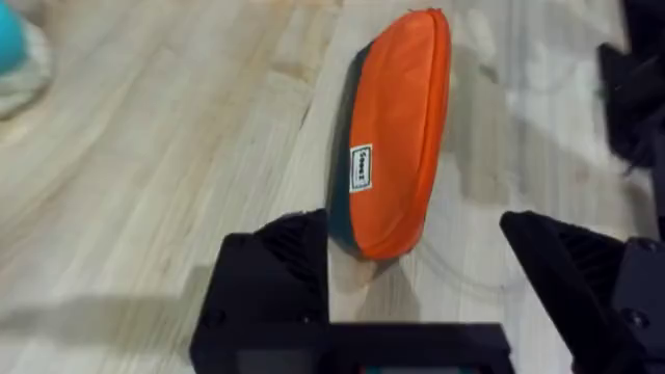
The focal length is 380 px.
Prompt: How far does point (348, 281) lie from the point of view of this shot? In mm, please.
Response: 304 millimeters

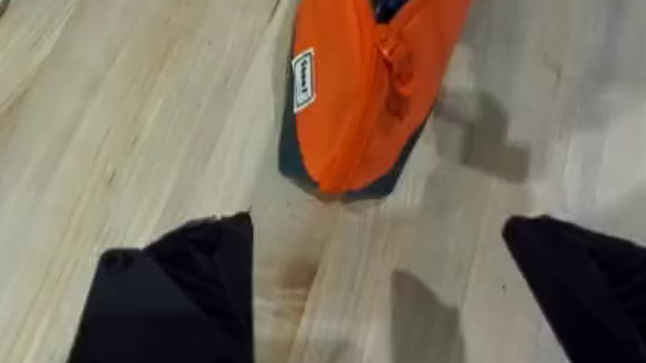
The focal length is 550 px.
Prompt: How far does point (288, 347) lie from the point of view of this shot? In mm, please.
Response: 328 millimeters

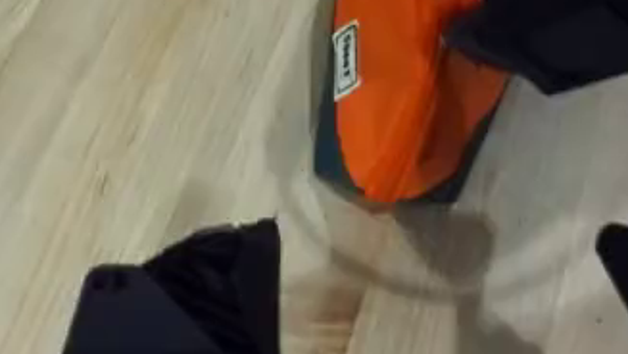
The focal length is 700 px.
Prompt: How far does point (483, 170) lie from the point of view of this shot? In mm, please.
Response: 377 millimeters

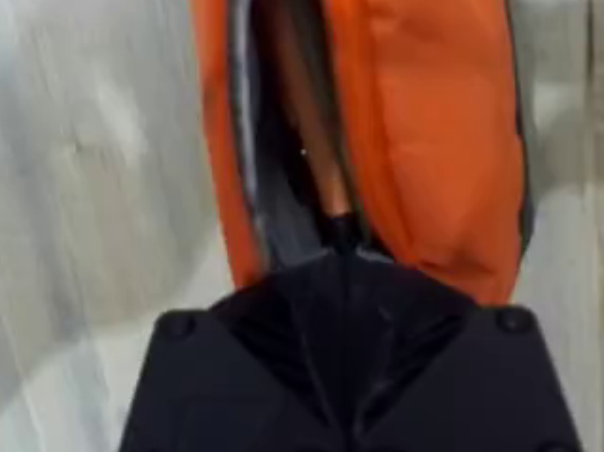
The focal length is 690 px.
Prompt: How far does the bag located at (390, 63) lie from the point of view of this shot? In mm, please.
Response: 176 millimeters

